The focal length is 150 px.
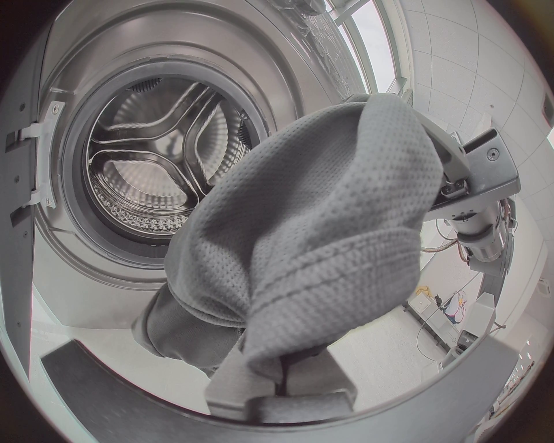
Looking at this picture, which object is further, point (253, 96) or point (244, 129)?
point (244, 129)

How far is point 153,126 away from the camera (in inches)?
11.27

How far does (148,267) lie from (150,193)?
0.960ft

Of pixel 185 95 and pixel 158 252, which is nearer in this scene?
pixel 158 252

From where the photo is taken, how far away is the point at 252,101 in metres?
0.170

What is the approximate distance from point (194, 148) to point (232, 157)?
159 mm

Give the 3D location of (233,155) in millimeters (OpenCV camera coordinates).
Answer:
(-164, -247, 526)

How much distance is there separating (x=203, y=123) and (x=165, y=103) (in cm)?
12.8

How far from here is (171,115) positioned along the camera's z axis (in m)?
0.300

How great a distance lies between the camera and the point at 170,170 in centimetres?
39.3

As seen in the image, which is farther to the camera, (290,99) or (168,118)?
(168,118)

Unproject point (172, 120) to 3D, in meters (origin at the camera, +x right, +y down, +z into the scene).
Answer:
(-0.284, -0.274, 0.309)

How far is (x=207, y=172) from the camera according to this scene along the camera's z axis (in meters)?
0.486

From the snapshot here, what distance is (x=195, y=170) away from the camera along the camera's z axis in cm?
44.6

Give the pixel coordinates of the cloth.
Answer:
(312, 231)

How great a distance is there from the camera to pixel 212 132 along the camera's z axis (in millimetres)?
416

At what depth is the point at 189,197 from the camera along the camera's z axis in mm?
494

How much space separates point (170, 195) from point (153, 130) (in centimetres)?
21.8
